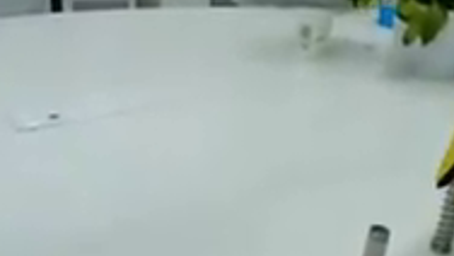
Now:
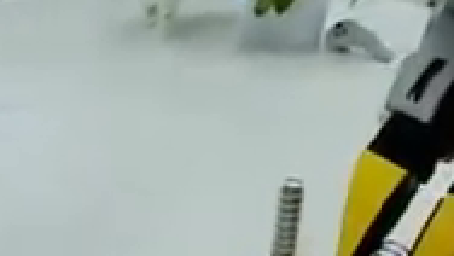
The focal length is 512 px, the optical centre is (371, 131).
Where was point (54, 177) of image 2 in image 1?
[232, 163]
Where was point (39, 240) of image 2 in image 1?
[225, 211]
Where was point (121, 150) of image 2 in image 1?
[291, 149]
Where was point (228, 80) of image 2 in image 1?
[378, 100]
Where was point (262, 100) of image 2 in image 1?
[411, 120]
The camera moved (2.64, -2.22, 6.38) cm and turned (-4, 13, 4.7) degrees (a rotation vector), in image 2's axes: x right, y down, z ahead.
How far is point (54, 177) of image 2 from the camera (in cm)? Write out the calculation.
In image 1: (232, 163)
Lens distortion: too large to triangulate
Depth ≈ 33.2 cm
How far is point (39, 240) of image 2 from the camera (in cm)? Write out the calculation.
In image 1: (225, 211)
Lens distortion: too large to triangulate
Depth ≈ 26.2 cm
